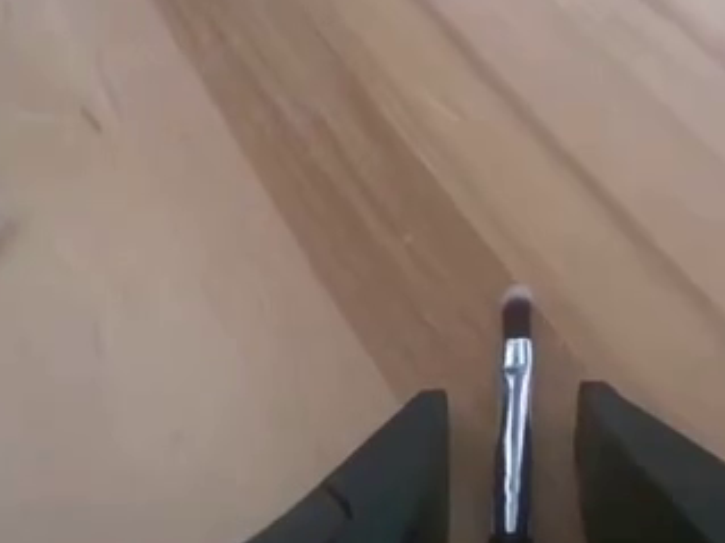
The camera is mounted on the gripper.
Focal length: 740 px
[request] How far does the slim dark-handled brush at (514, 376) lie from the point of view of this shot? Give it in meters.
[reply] Around 0.085m.
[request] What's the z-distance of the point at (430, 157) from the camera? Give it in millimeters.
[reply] The camera is 101mm from the point at (430, 157).
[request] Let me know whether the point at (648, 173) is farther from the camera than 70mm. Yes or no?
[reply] Yes.
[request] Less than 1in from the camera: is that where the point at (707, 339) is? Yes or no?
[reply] No.
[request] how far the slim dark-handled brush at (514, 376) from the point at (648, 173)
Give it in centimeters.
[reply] Estimated: 3.4cm.
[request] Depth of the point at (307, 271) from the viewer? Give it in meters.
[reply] About 0.096m.
